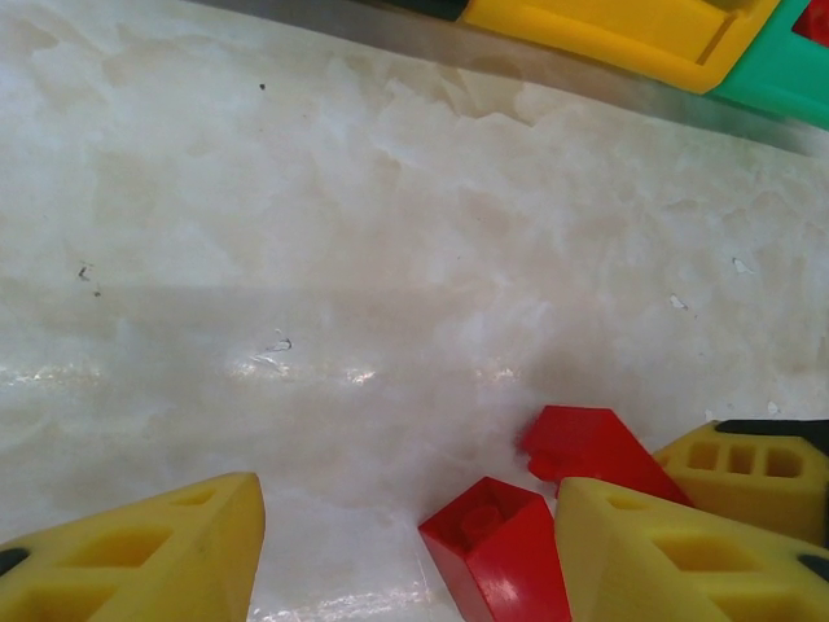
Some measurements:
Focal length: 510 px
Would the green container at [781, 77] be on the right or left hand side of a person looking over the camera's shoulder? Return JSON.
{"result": "right"}
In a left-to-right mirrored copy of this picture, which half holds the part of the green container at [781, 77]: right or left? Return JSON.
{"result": "left"}
